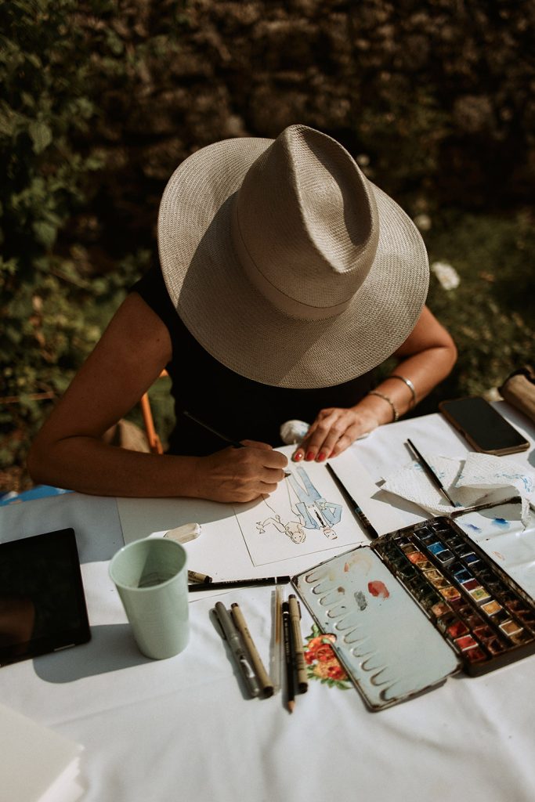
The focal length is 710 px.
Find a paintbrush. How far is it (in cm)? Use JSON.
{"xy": [431, 472], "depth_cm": 94.3}
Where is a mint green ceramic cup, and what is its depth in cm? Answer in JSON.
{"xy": [154, 594], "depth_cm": 66.4}
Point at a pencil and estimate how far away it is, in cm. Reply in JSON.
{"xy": [288, 658], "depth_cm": 72.0}
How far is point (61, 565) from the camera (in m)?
0.809
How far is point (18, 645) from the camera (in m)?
0.727
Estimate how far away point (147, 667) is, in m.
0.717
